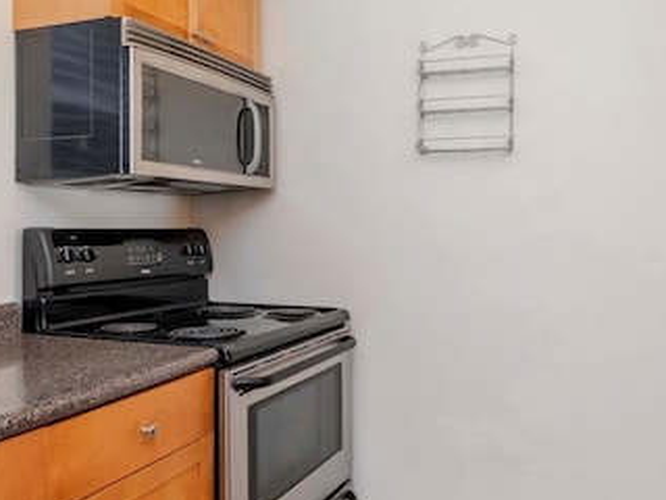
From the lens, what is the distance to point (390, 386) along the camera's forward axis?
2380mm

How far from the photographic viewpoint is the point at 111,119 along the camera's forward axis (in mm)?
1813

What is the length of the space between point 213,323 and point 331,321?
39 centimetres

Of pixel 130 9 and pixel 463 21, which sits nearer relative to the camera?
pixel 130 9

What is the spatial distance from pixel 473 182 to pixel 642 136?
55cm

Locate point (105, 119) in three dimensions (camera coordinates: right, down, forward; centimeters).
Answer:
(-63, -36, 182)

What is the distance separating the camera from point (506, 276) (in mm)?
2214

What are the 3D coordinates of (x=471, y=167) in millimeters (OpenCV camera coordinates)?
(477, -284, 2239)

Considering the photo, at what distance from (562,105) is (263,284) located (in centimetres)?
127

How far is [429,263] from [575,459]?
2.60 feet

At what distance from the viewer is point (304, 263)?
2497mm

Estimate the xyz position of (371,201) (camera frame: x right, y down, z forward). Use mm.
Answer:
(142, -180, 2386)

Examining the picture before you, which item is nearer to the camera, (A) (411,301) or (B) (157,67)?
(B) (157,67)

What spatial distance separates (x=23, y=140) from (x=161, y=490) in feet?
3.56

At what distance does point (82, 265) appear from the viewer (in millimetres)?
2031

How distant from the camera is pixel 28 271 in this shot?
1.95 m

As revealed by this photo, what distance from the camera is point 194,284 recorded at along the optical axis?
8.37 feet

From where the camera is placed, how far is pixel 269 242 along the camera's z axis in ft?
8.38

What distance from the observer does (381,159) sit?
2.36 m

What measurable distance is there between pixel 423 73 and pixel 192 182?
34.7 inches
